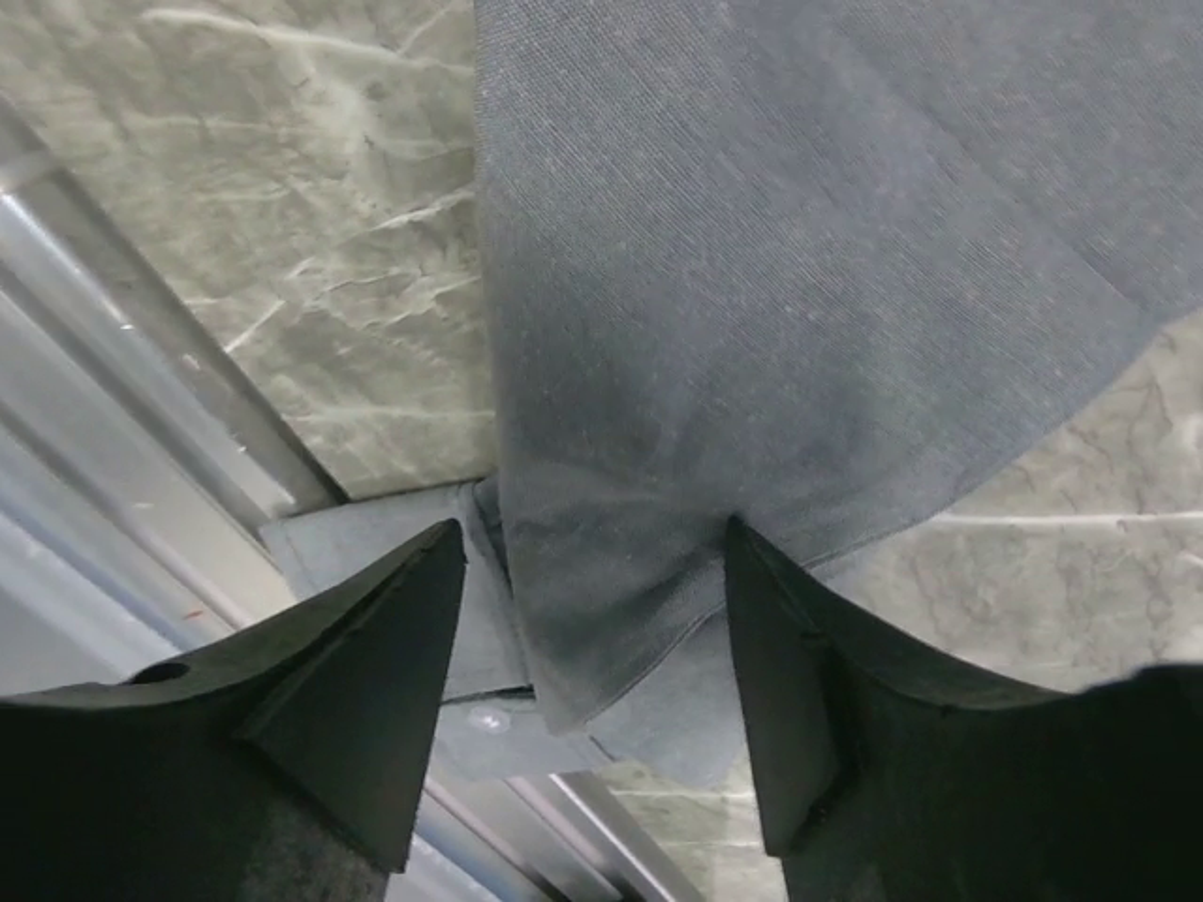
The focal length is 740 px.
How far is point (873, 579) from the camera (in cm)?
17.6
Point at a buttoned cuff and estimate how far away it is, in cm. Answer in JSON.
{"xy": [485, 718], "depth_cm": 20.2}
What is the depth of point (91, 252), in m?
0.132
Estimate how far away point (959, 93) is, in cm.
11.0
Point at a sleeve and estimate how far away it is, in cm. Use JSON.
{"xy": [752, 282], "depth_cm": 12.5}
